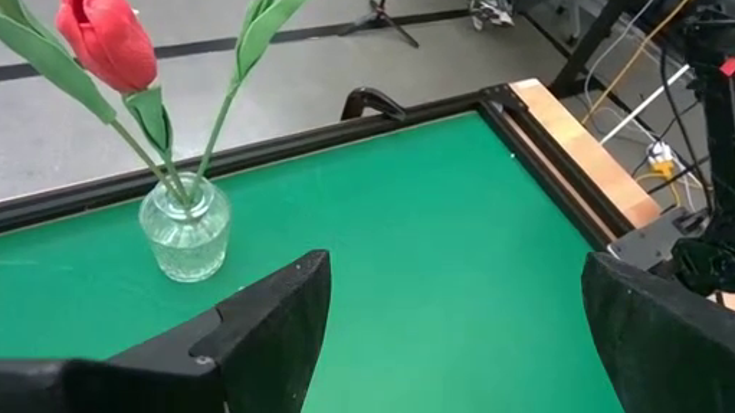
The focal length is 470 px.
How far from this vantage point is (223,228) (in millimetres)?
411

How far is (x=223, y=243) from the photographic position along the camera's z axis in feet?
1.431

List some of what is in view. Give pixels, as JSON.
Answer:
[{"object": "glass vase", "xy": [184, 229]}]

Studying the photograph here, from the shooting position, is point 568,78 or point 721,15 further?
point 568,78

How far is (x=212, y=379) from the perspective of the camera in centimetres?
6.2

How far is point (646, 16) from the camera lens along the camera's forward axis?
7.073ft

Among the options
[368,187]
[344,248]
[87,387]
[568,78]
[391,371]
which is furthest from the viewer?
[568,78]

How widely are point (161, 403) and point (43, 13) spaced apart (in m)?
2.250

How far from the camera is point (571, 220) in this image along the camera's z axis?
0.616 meters

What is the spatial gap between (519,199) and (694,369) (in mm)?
580

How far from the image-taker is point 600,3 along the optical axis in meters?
2.568

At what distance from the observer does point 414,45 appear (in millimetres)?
2235

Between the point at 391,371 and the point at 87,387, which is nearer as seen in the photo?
the point at 87,387

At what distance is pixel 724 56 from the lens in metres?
0.462

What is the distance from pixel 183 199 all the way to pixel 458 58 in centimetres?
209.6

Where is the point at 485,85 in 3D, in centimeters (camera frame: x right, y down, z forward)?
(56.4, -57.5, 217.0)

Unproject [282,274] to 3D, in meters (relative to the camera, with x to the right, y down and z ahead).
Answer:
(-0.016, 0.013, 0.093)

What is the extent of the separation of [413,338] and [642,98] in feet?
8.345
